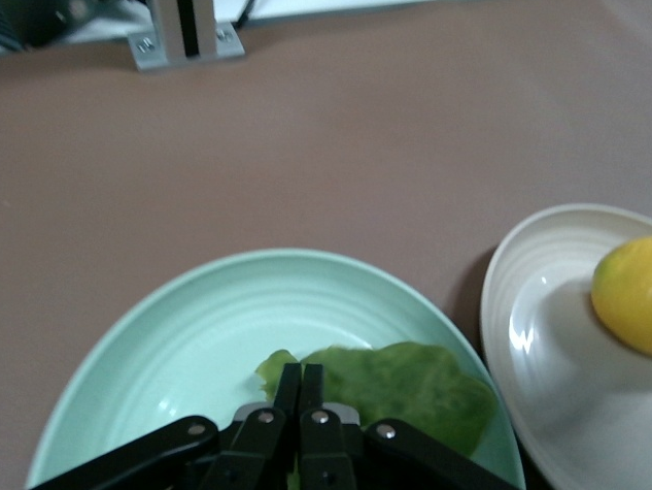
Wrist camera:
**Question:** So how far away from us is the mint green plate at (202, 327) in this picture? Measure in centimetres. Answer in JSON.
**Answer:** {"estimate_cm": 19.6}

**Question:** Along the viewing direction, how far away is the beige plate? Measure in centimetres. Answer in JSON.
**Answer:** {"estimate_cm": 23.1}

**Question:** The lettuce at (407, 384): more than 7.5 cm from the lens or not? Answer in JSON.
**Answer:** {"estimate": true}

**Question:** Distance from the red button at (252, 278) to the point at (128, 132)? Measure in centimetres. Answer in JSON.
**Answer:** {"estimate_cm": null}

